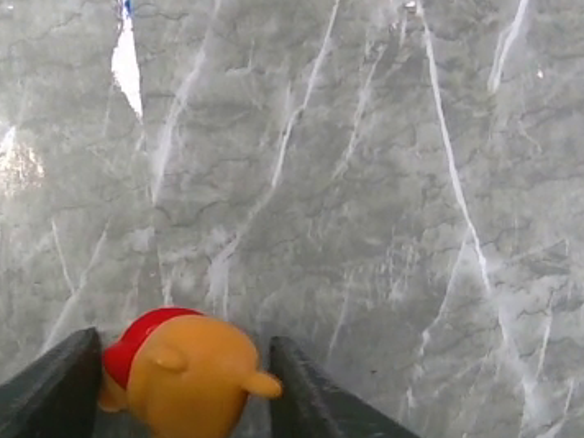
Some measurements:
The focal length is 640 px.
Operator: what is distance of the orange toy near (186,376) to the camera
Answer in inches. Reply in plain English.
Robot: Its depth is about 4.4 in.
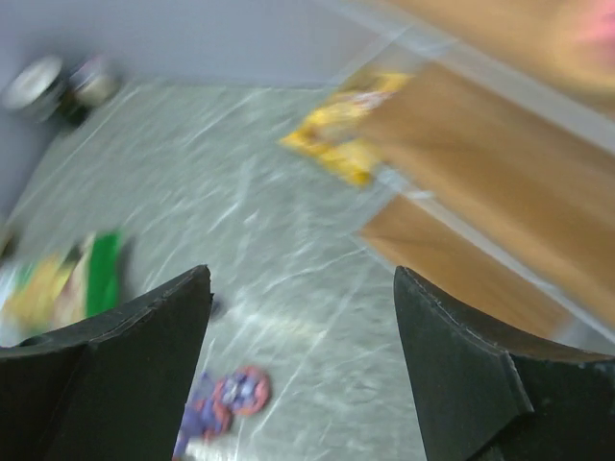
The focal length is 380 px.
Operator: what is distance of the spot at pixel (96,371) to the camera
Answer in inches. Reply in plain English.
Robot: Its depth is about 2.8 in.
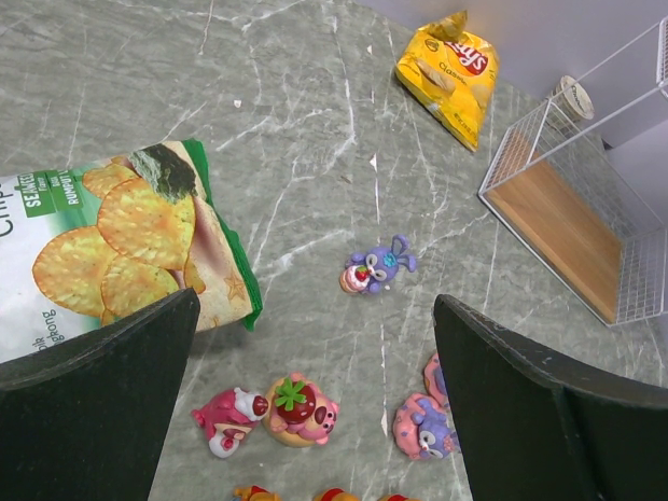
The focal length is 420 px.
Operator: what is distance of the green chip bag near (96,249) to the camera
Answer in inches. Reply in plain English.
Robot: Its depth is about 9.8 in.
